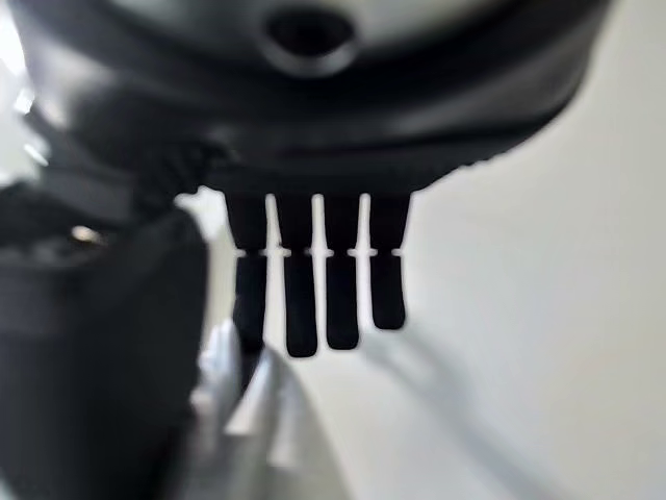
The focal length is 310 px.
> How far is point <282, 158> to point <250, 361>, in centimeters? Number only.
7.2
> In this picture, how far from the camera is point <39, 391>, in centimeters? Number only.
5.0
> If you measured straight from point <39, 391> to point <271, 398> with a ruler, what would you get, in centimeters? Number only.
5.9
> How far from the camera would you say point <244, 370> is, in centimeters? Number only.
10.0
> Which is the more faraway one, point <271, 398> or point <193, 356>?
point <271, 398>
